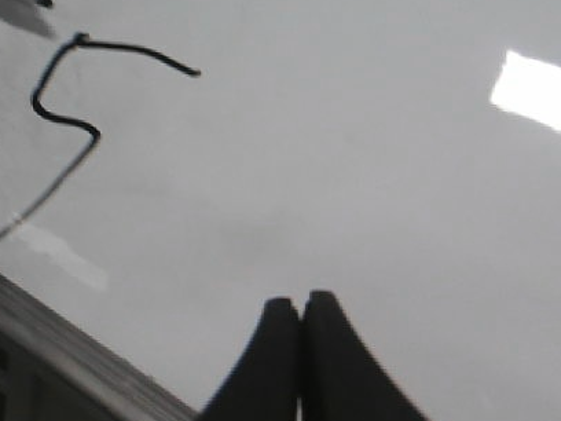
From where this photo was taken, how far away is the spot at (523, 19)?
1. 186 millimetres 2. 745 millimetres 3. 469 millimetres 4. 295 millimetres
4.
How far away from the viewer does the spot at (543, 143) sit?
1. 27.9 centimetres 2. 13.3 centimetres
1.
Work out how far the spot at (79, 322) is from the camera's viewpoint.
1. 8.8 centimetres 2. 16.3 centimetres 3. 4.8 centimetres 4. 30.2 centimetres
4.
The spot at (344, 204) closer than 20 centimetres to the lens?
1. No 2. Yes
1.
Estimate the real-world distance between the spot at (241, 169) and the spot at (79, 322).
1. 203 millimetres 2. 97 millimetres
2.
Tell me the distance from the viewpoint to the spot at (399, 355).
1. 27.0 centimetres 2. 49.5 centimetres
1.
